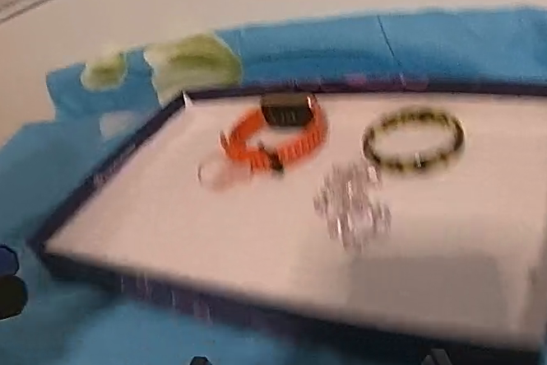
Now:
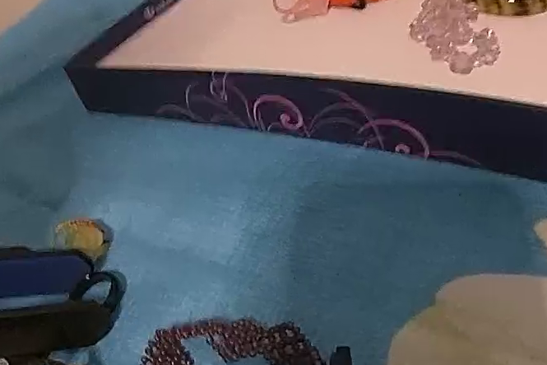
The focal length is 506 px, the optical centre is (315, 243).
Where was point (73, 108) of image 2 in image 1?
[39, 271]
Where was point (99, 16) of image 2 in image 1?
[63, 161]
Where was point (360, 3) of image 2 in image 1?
[279, 169]
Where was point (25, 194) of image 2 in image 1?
[2, 357]
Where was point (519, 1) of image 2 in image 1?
[419, 162]
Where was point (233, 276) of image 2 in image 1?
out of view
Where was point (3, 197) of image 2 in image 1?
out of view
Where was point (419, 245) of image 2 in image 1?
out of view
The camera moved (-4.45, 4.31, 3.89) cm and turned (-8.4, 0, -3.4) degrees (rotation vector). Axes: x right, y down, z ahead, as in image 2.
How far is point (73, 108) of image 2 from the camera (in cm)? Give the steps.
Match in image 1: (39, 271)
Lens distortion: too large to triangulate
Estimated depth: about 27.1 cm
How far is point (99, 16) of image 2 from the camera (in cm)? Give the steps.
Match in image 1: (63, 161)
Lens distortion: too large to triangulate
Estimated depth: about 37.6 cm
